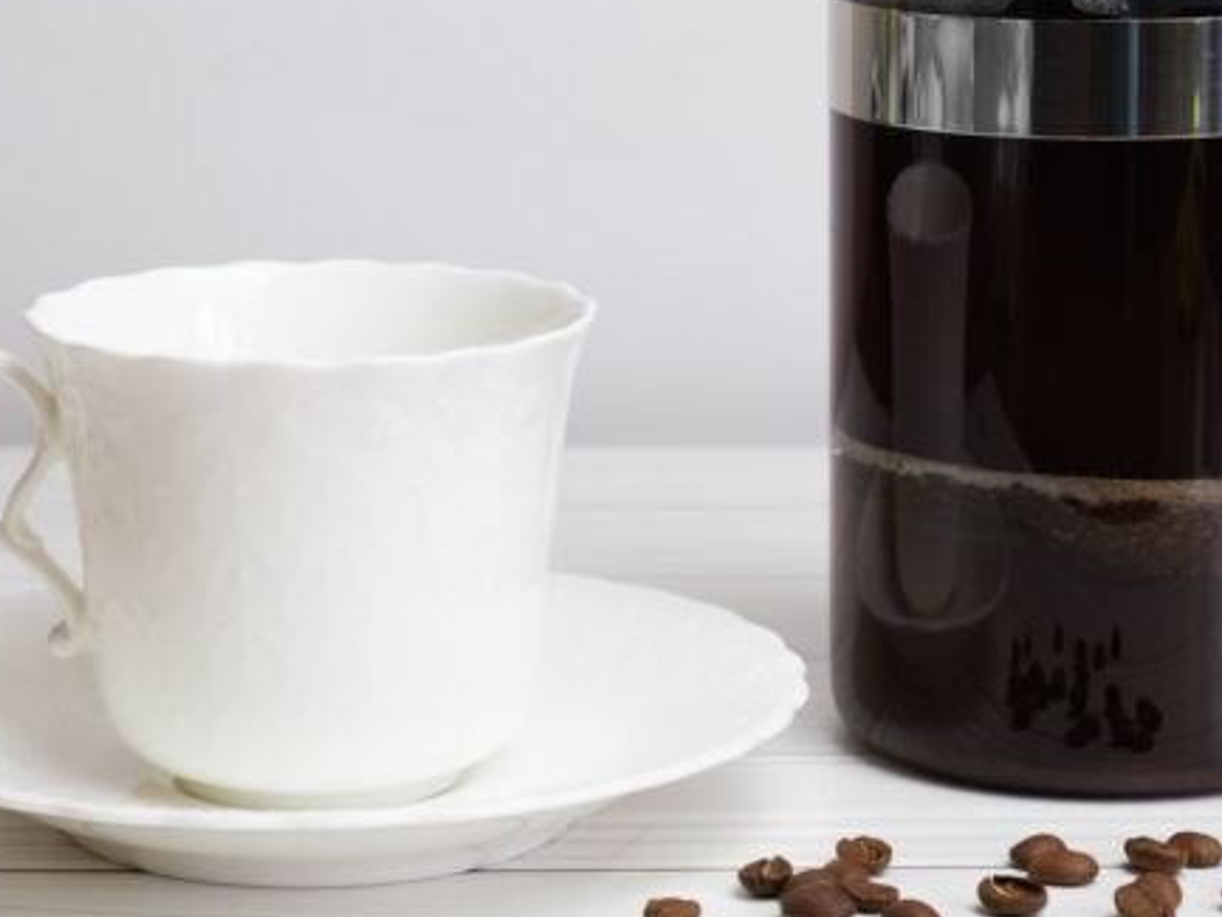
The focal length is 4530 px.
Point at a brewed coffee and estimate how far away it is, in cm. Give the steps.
Location: (1107, 452)
Edges: (1102, 785), (1107, 142)
Span in pixels = sqrt((1107 - 1102)**2 + (785 - 142)**2) = 643 px
Physical span ~ 11.1 cm
Depth = focal length * physical span / span in pixels = 4530 * 11.1 / 643 = 78.2 cm
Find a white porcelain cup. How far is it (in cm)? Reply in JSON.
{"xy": [297, 512], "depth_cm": 72.6}
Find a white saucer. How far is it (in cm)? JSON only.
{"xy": [125, 811], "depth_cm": 71.7}
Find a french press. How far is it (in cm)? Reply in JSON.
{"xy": [1144, 260], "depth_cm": 76.6}
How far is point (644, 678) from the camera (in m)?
0.804
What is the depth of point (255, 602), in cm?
72.9
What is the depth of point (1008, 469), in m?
0.777
